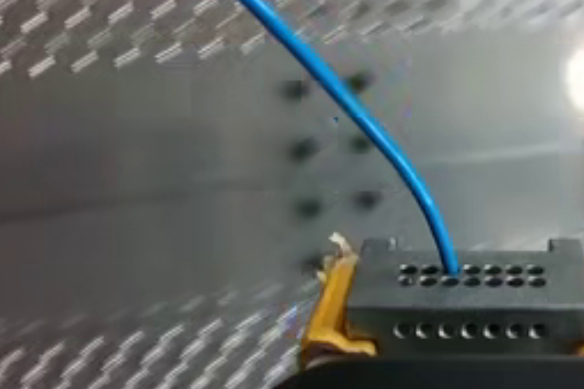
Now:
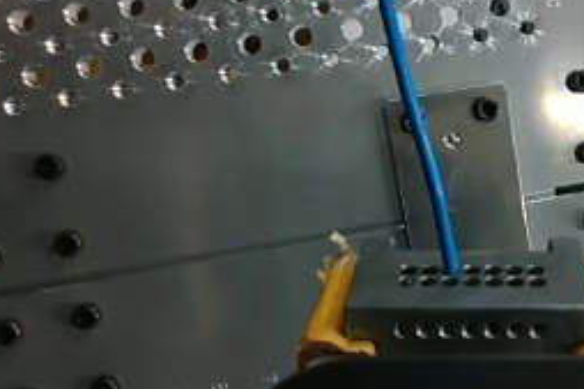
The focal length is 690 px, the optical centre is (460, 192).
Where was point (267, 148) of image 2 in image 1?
[508, 71]
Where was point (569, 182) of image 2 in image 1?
out of view
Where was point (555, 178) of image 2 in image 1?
out of view
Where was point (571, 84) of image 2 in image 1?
out of view
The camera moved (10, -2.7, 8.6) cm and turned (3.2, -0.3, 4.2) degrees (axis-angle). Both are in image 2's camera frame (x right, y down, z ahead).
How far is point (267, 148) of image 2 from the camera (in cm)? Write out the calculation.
Same point in image 1: (508, 71)
Lens distortion: small
With the camera's turn undone = (508, 71) rotated by (-3.2, 0.3, -4.2) degrees = (504, 107)
Parallax in x = 504 - 267 = 237 px
Pixels from centre = 504 - 460 = 44 px
Depth = (focal length * move right - pixels from centre * move ahead) / parallax = (690 * 10 - 44 * 8.6) / 237 = (6900 - 378.4) / 237 = 6521.6 / 237 = 27.5 cm
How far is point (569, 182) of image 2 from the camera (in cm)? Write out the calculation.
Same point in image 1: out of view, so can't triangulate
Depth by eye: about 29.5 cm
